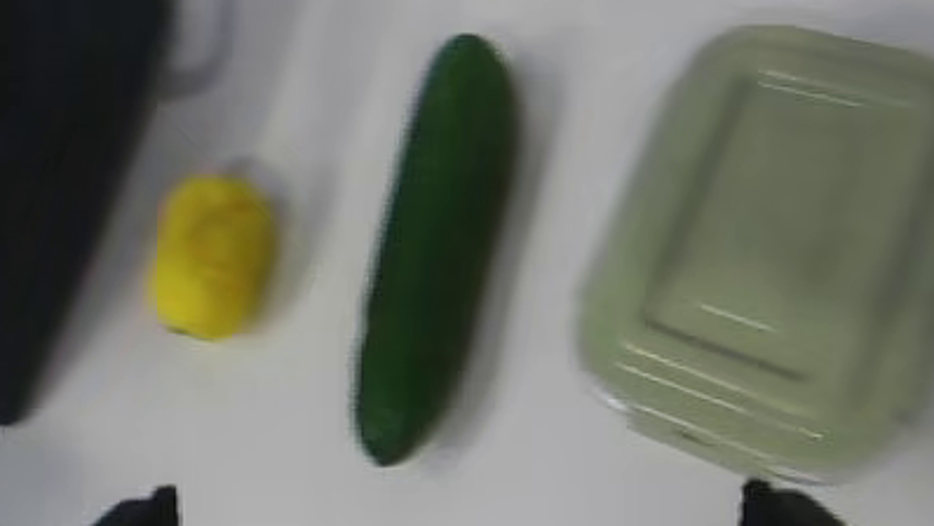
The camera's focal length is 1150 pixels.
At which pixel can you see a cucumber, and how far away, in inches? (Use "missing" if it's out of view.)
[437, 240], 16.5 in

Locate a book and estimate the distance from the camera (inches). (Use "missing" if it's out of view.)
missing

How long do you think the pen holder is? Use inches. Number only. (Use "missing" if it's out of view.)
missing

